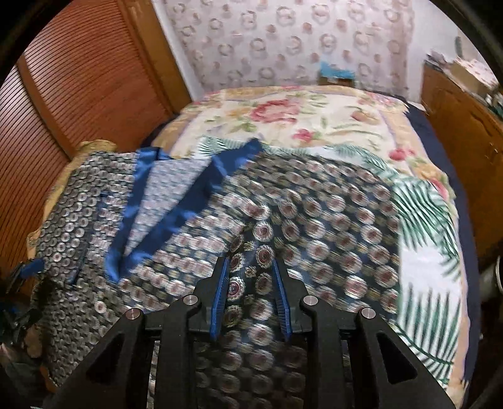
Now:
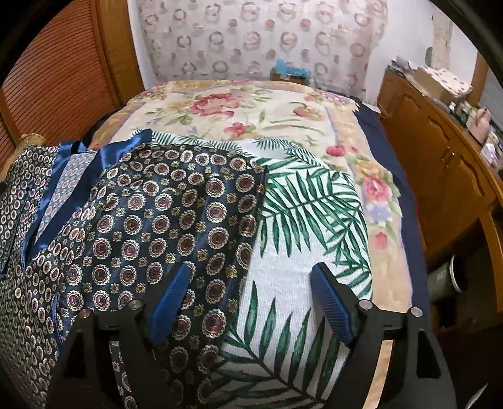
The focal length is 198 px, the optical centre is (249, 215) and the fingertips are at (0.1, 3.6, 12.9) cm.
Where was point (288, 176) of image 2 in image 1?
[399, 186]
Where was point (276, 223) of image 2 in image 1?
[402, 225]
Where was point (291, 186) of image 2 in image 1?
[404, 194]
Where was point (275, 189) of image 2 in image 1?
[395, 197]
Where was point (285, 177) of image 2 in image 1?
[398, 187]
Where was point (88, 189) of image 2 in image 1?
[206, 196]
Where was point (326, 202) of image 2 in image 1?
[428, 208]
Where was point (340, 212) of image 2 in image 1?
[438, 215]
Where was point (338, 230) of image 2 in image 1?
[439, 230]
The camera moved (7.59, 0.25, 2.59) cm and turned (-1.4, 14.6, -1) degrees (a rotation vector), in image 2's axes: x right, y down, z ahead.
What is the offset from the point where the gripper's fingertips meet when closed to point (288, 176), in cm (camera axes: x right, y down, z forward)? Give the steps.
Match in image 1: (399, 186)
Lens distortion: too large to triangulate
Depth ≈ 16.5 cm
Right of the camera ≈ 3.3 cm
Down from the camera ≈ -3.4 cm
Offset = (right, down, depth) - fingertips = (3.3, -3.4, 16.5) - (0.1, 3.6, 12.9) = (3.2, -7.0, 3.6) cm
If I closed now, would that point be between the fingertips? no
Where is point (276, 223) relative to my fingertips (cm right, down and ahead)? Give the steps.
Match in image 1: (402, 225)
Lens distortion: too large to triangulate
Depth ≈ 14.0 cm
Right of the camera = (x - centre x) · depth / focal length = (276 - 249) · 14.0 / 198 = 1.9 cm
Down from the camera = (y - centre y) · depth / focal length = (223 - 215) · 14.0 / 198 = 0.6 cm
Offset = (right, down, depth) - fingertips = (1.9, 0.6, 14.0) - (0.1, 3.6, 12.9) = (1.8, -3.0, 1.1) cm
If I closed now, would that point be between the fingertips? no
